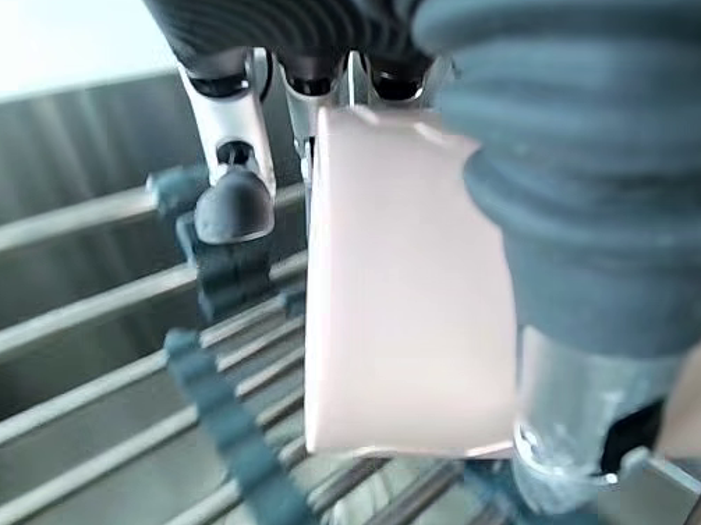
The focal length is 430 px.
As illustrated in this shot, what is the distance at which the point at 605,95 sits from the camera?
0.127ft

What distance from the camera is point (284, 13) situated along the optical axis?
0.070 m

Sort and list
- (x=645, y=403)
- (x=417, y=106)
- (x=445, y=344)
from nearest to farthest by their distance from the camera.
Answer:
(x=645, y=403), (x=445, y=344), (x=417, y=106)

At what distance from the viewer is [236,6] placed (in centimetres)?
6.9

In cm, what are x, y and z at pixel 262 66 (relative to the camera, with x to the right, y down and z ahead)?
(-2.4, -5.5, 12.4)

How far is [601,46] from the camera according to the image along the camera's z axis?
0.125ft

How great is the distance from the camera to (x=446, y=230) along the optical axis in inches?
3.22

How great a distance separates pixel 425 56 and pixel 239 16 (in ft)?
0.149

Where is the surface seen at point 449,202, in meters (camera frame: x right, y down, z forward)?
(0.019, -0.012, 0.083)

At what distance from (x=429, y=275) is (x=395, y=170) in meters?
0.023

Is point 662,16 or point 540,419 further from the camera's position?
point 540,419

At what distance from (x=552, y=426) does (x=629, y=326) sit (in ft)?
0.076

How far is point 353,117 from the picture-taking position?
9.4 centimetres

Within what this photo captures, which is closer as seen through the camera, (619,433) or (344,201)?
(619,433)

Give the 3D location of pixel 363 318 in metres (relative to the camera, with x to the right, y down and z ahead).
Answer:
(0.002, 0.011, 0.083)

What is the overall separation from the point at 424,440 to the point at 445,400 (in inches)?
0.40

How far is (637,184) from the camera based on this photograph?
0.140 feet

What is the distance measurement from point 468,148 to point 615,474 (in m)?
0.063

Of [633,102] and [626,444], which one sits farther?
[626,444]

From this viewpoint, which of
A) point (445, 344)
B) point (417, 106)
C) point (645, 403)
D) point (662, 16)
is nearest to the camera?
point (662, 16)

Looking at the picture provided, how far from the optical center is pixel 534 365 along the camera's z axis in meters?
0.062

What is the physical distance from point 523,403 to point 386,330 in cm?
2.7

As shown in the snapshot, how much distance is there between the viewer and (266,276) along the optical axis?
0.180 metres
